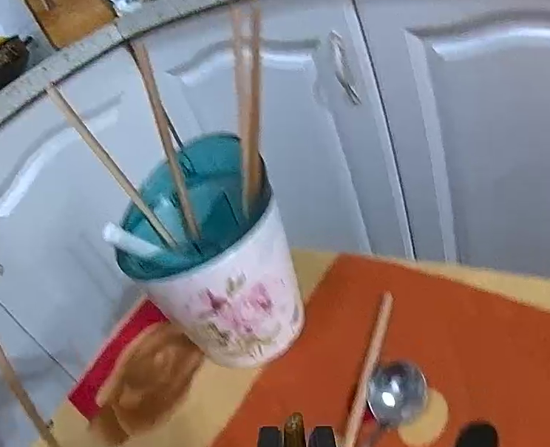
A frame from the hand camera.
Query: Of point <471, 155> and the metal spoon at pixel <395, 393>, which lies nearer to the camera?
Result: the metal spoon at pixel <395, 393>
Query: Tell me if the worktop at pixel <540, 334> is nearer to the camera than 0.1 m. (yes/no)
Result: no
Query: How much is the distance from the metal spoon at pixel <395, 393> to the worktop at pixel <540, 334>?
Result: ~0.115 m
